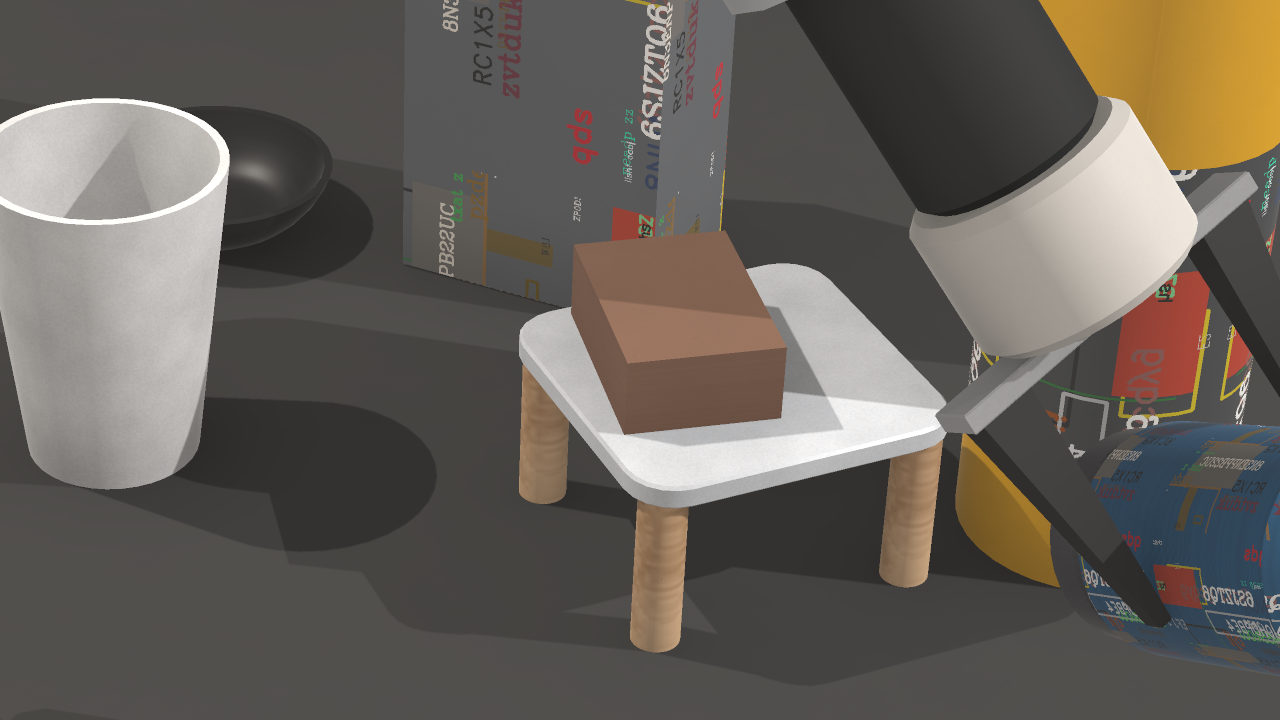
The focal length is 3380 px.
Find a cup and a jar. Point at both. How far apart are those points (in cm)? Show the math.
Cup: pixel (110, 283), depth ~ 104.6 cm
Jar: pixel (1189, 540), depth ~ 85.0 cm
Gap in the image plane ~ 31.0 cm
Depth gap = 104.6 - 85.0 = 19.6 cm
Straight-line distance = sqrt(gap in the image plane**2 + depth gap**2) = sqrt(31.0**2 + 19.6**2) = 36.7 cm
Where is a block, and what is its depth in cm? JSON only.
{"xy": [677, 332], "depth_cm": 102.9}
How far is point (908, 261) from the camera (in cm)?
124.2
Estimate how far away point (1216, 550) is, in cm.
83.9
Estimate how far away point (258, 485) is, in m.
1.105
